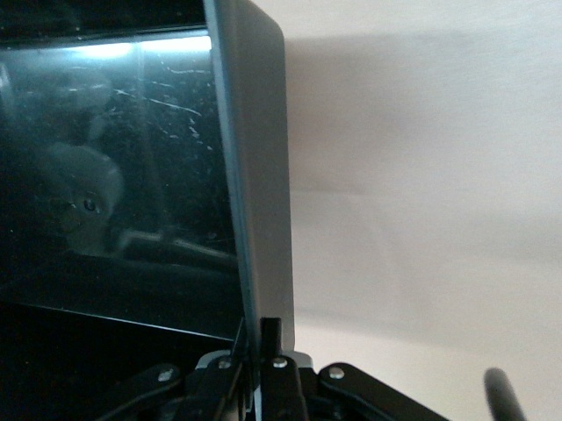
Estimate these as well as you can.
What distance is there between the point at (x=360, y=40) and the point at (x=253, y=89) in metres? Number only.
0.153
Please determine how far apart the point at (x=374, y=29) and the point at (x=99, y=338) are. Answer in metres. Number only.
0.298
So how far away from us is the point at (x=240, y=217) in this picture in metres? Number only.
0.107
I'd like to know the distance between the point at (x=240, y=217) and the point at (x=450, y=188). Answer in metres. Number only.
0.204
